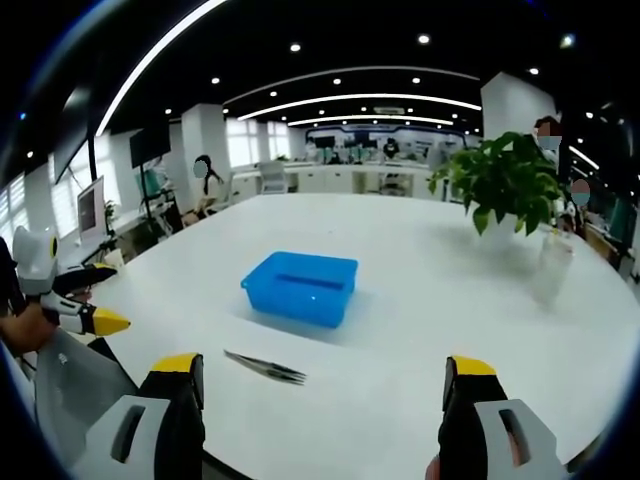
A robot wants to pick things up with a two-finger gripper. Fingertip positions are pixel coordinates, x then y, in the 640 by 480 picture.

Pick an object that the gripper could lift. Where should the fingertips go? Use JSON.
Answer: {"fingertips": [[335, 289], [367, 295]]}

